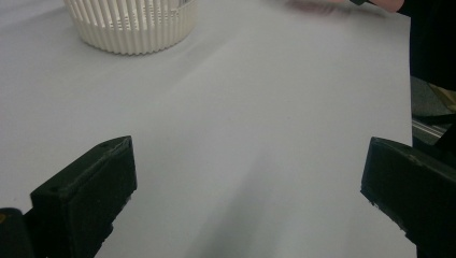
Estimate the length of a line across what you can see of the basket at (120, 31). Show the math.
Real size ~ 12.4 cm
Edges: (76, 27), (193, 27)
Apparent size = 193 - 76 = 117 px
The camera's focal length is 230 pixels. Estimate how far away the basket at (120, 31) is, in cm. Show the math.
Distance from the camera = focal length * real size / apparent size = 230 * 12.4 / 117 = 24.4 cm
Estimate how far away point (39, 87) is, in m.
0.21
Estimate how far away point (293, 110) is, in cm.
24.3
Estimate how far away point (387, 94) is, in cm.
28.8
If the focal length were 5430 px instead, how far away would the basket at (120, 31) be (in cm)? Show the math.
Distance from the camera = focal length * real size / apparent size = 5430 * 12.4 / 117 = 575.5 cm
